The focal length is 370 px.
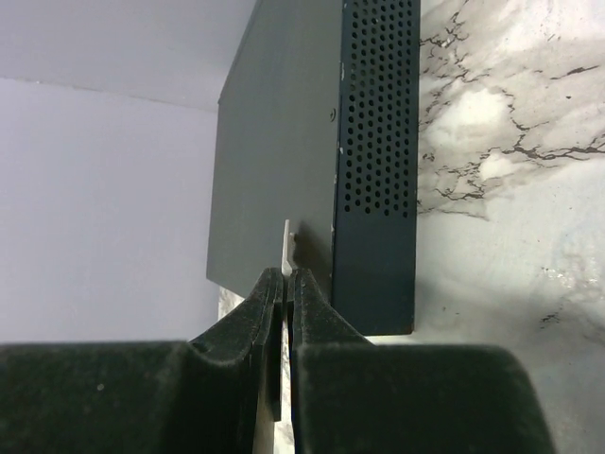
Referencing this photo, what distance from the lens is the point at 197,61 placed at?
1.729ft

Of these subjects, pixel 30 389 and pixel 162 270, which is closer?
pixel 30 389

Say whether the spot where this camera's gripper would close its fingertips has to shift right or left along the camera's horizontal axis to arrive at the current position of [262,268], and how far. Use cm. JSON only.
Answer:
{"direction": "left", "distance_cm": 2.3}

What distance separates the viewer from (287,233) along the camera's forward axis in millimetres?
180

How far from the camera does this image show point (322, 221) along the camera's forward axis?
6.59 inches

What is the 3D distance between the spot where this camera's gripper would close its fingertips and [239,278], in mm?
184

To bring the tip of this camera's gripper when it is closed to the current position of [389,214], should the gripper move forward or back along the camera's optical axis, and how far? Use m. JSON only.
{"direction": "forward", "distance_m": 0.021}

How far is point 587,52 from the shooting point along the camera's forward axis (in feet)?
0.355

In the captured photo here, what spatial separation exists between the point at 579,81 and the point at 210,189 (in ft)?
2.312

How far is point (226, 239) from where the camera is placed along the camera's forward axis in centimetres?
40.4

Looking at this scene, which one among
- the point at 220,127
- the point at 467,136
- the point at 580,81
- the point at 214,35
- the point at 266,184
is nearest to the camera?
the point at 580,81

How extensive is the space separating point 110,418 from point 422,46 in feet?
0.652

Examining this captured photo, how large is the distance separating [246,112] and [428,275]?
0.259 m

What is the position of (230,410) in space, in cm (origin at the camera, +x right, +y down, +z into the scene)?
(-1.0, 2.5, 5.1)

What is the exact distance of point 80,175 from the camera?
2.215 feet

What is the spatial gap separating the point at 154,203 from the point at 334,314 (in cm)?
69.6

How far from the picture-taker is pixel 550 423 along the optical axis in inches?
4.31

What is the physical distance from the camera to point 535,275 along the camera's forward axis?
11.8cm

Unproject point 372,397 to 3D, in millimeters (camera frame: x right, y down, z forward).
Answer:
(6, 14, 31)

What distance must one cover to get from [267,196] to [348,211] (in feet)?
0.346

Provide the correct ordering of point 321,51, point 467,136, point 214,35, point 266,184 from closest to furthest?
point 467,136 → point 321,51 → point 266,184 → point 214,35

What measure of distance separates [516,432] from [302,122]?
0.191 metres

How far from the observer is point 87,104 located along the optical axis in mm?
681

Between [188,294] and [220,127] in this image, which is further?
[188,294]

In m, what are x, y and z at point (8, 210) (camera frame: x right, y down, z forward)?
(-0.513, -0.032, 0.635)

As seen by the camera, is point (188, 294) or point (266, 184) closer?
point (266, 184)

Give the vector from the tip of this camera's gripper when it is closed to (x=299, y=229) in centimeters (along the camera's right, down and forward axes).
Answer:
(0.3, -1.9, 4.5)
